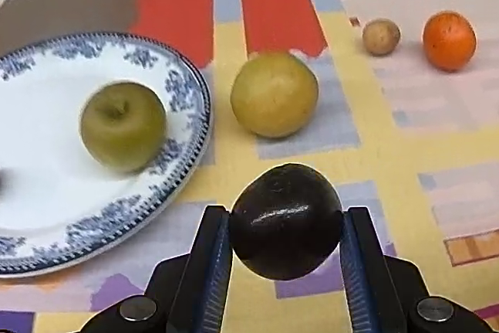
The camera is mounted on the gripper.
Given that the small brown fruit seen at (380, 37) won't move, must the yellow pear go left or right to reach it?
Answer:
right
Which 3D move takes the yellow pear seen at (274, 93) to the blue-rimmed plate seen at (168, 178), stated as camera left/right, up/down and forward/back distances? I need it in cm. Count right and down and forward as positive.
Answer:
(-5.4, +4.4, -1.7)
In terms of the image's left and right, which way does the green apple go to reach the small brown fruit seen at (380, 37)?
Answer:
right
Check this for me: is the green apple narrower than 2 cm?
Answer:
No
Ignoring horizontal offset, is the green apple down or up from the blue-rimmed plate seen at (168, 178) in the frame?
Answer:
up
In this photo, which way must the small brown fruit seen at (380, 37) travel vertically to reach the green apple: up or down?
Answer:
down
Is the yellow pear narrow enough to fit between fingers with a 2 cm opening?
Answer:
No
